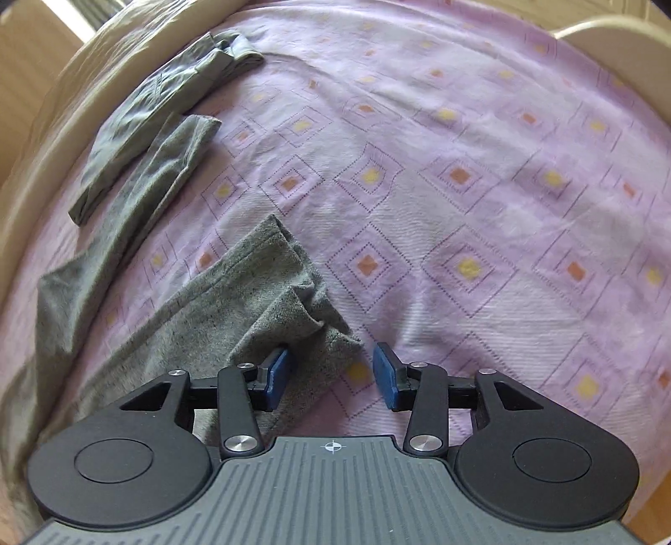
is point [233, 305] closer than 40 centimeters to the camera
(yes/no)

Yes.

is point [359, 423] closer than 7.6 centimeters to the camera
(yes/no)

No.

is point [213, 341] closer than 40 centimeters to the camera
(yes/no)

Yes.

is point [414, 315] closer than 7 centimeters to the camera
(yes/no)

No.

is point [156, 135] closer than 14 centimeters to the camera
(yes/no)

No.

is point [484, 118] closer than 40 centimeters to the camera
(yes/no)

Yes.

